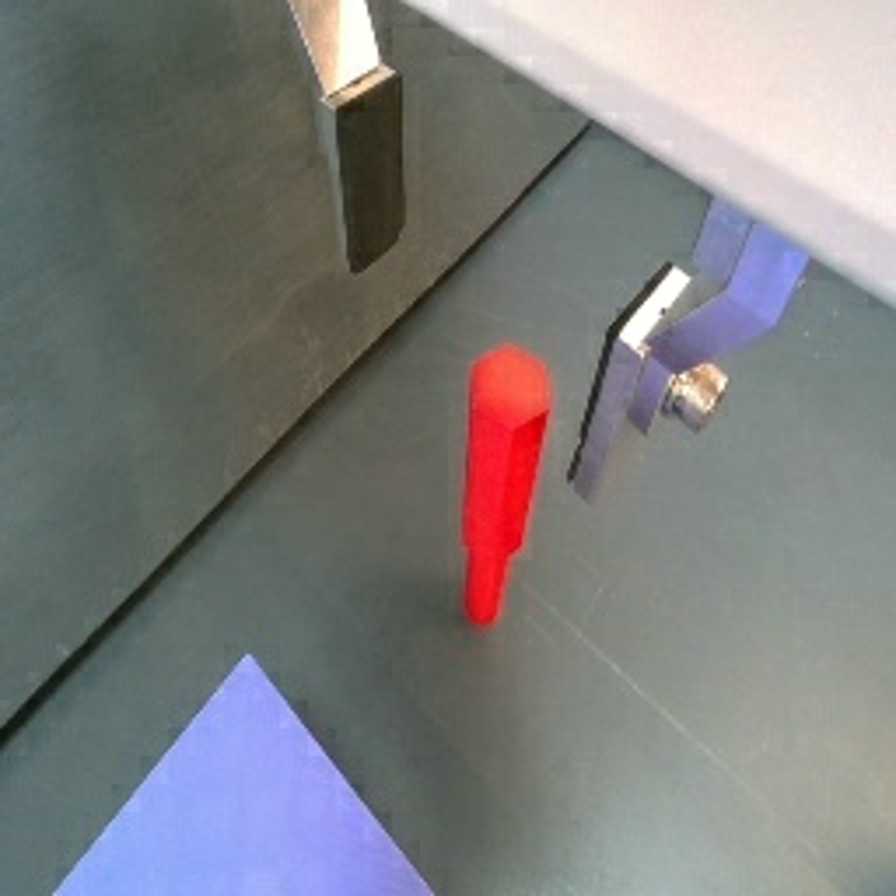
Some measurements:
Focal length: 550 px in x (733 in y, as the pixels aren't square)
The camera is 20.8 cm above the table.
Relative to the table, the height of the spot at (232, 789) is 5.4 cm.
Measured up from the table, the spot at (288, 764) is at 5.4 cm.
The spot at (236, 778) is 5.4 cm above the table.
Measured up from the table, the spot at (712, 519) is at 0.0 cm.
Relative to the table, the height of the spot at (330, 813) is 5.4 cm.
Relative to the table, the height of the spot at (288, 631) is 0.0 cm.
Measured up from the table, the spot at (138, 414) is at 4.0 cm.
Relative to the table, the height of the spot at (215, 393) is 3.1 cm.
